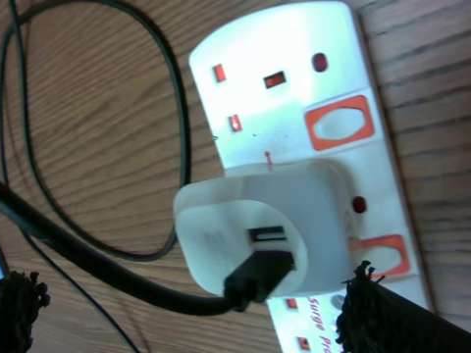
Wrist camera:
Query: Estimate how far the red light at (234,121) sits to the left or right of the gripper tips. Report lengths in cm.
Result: right by 1.7
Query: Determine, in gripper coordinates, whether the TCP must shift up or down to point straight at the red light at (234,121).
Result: up
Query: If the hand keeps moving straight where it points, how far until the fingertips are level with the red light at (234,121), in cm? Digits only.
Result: 6.3
